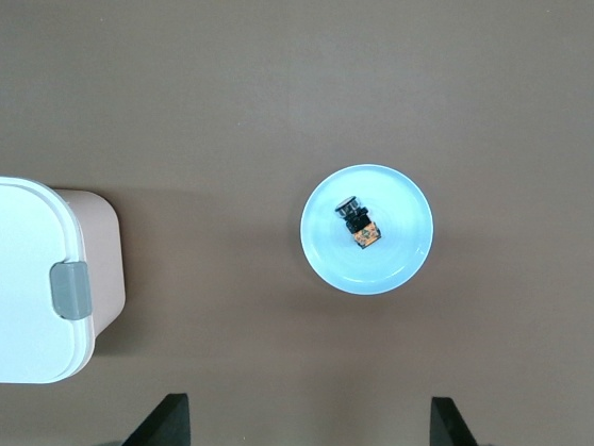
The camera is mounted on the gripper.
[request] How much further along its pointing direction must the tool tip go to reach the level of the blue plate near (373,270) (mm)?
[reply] about 444 mm
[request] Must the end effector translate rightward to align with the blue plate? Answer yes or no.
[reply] yes
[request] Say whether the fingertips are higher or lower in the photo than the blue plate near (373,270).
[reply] lower
